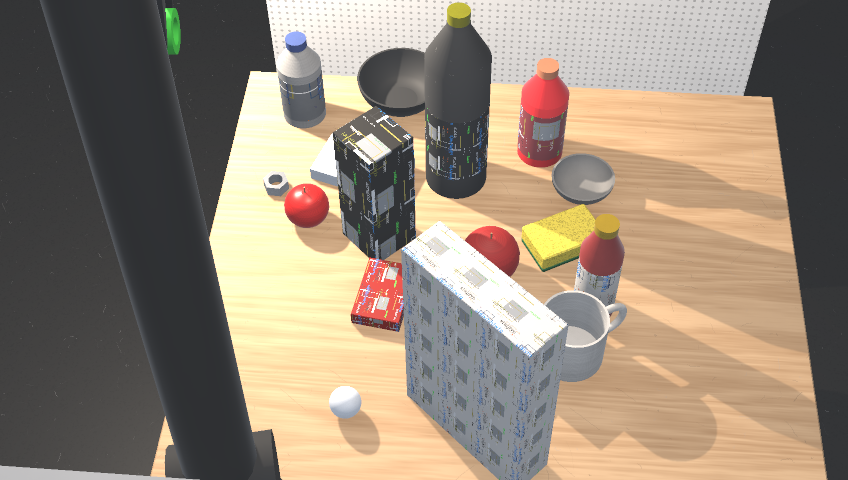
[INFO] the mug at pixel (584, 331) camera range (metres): 1.53
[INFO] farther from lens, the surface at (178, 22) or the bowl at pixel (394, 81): bowl at pixel (394, 81)
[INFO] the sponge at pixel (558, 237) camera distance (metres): 1.60
